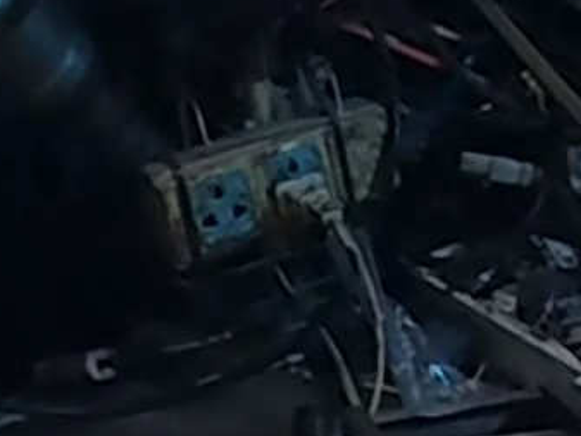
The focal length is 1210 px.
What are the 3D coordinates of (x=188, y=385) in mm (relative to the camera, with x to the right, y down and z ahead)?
(-54, 89, 664)

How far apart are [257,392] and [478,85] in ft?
0.702

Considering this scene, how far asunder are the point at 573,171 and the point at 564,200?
2.0 centimetres

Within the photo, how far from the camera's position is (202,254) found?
612 mm

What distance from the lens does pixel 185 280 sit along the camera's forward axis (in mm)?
625

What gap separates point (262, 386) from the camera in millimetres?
657

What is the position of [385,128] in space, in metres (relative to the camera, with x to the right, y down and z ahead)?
(0.050, -0.047, 0.635)

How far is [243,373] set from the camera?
0.669 metres

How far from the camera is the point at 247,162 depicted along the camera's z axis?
1.993 ft

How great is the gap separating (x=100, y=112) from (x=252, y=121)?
0.266ft

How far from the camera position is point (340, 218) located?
1.903 feet

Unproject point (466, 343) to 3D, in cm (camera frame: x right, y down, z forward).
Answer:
(9.3, 6.6, 64.1)

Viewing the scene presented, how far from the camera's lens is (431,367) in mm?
606

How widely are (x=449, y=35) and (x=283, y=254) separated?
0.694 ft

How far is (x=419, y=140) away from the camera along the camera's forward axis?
697mm

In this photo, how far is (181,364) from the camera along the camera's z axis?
675mm
